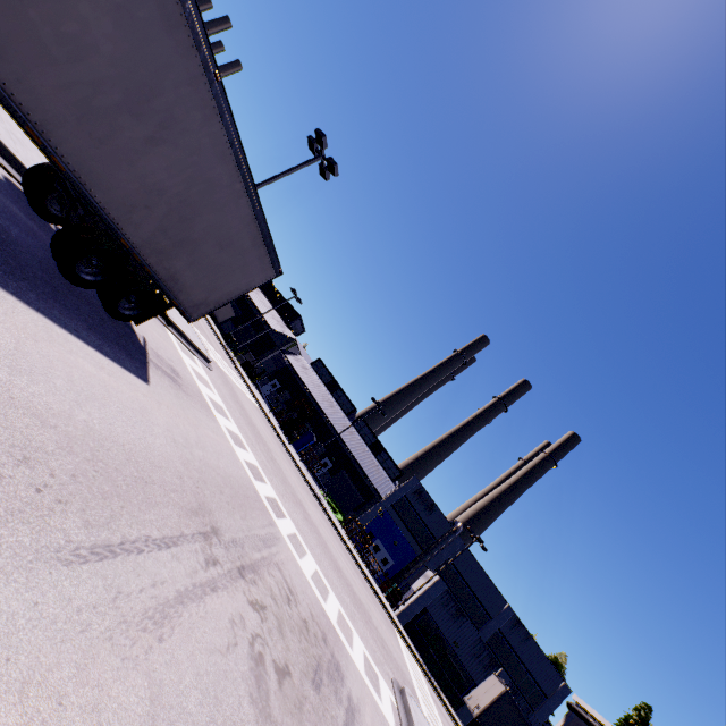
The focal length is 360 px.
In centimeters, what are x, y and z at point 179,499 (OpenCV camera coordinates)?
(-284, 212, 564)

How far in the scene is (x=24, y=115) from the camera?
4.80 metres

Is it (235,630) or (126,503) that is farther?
(235,630)

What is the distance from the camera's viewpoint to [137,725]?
8.71 ft

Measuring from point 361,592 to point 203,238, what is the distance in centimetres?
2049

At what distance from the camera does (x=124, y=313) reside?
8141 millimetres

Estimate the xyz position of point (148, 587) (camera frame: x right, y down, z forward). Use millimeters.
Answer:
(-2186, 2278, 3691)

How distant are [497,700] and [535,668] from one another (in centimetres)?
1842

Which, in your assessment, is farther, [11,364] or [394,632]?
[394,632]

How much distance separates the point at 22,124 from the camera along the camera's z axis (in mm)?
4836

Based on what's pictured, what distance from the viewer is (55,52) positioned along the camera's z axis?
454 cm

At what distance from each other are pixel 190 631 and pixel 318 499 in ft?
91.8

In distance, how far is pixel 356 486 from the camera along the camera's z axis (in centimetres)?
4978

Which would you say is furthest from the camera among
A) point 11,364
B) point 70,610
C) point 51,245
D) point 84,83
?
point 51,245

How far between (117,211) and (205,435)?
550 cm

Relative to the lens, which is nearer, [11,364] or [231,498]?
[11,364]

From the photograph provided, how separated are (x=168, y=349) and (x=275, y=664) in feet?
30.4

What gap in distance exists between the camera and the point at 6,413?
331cm

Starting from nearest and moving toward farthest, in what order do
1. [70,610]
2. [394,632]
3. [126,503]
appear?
[70,610], [126,503], [394,632]

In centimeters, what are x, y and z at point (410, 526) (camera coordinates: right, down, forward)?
(537, 1870, 4141)

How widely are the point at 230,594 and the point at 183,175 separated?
23.1 ft

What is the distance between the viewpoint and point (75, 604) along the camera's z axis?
2781 mm

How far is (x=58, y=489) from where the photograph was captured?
3.34 metres
